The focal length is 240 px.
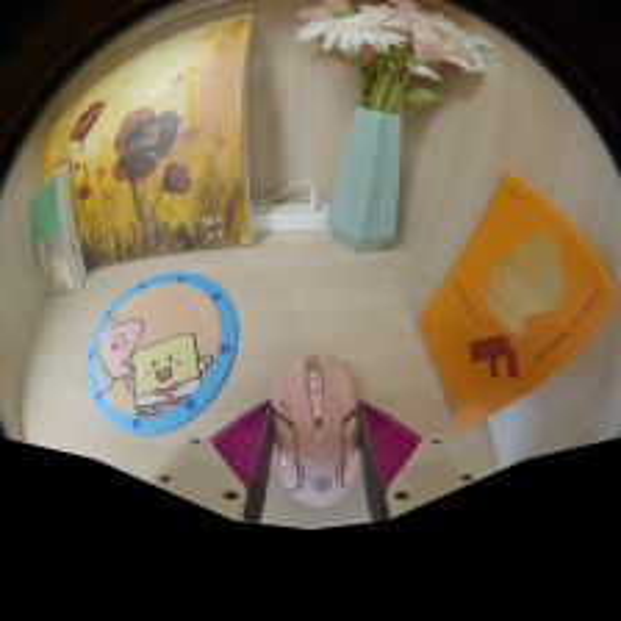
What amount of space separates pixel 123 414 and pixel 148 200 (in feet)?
0.90

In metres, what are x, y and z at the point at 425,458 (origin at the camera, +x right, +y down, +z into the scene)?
(0.048, 0.062, 0.078)

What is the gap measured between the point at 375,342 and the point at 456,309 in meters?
0.09

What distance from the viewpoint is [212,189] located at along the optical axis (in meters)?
0.27

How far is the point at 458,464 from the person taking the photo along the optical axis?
0.222 feet

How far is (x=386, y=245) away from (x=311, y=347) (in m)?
0.21

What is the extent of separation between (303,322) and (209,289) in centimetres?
12.3

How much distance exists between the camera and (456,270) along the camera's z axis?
0.618ft

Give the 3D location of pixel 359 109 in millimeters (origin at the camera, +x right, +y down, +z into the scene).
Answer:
(53, -221, 194)

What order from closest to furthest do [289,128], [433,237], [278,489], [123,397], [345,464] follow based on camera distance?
[345,464] → [278,489] → [123,397] → [433,237] → [289,128]

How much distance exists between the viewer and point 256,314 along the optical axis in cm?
25.7

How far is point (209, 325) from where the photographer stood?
0.795 feet

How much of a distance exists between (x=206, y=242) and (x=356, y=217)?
205 millimetres

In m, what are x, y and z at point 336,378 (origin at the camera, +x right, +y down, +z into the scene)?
(0.017, 0.046, 0.159)

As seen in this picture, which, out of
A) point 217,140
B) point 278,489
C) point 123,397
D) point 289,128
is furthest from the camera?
point 289,128

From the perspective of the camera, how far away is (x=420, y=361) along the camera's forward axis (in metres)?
0.23

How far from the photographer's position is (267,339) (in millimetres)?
238

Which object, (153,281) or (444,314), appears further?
(153,281)

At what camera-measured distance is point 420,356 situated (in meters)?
0.23

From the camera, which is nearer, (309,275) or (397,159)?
(397,159)

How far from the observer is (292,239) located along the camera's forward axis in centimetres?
34.9

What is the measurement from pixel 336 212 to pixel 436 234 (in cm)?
13.2
